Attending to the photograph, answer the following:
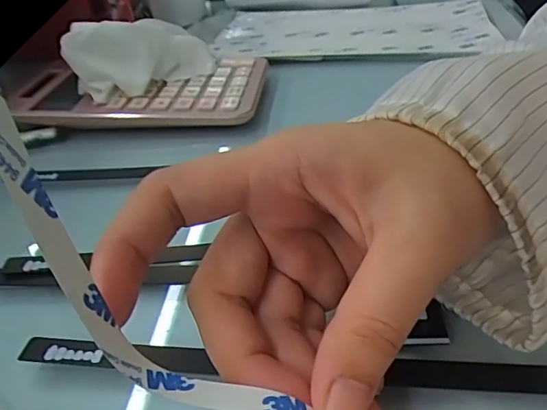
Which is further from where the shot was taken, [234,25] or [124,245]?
[234,25]

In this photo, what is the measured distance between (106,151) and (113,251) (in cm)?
22.3

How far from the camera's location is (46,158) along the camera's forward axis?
353mm

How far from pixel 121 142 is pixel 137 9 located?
0.606ft

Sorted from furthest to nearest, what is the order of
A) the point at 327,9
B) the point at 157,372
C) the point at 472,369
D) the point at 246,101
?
1. the point at 327,9
2. the point at 246,101
3. the point at 472,369
4. the point at 157,372

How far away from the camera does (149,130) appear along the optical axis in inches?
13.76

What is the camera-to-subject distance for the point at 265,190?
0.521ft

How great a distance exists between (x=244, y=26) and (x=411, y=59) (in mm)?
187

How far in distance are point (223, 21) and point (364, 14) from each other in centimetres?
13.9

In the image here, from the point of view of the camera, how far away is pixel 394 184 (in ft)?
0.500

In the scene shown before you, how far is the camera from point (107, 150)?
0.353 m

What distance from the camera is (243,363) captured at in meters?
0.150

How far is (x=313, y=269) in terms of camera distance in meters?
0.179

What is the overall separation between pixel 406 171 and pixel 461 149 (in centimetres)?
1.7

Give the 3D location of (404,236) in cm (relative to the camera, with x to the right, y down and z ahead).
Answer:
(3.6, 0.9, 14.6)

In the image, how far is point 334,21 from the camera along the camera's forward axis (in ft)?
1.624

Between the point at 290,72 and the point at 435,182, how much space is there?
286 millimetres

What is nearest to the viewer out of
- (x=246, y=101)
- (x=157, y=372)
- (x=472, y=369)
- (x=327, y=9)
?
(x=157, y=372)

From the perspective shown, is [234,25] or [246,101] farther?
[234,25]

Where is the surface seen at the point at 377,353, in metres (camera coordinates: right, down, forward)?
(0.028, 0.039, 0.141)

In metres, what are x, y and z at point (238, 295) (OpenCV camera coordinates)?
(-0.011, 0.028, 0.165)

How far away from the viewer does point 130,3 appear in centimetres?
47.0

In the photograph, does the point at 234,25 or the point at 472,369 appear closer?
the point at 472,369
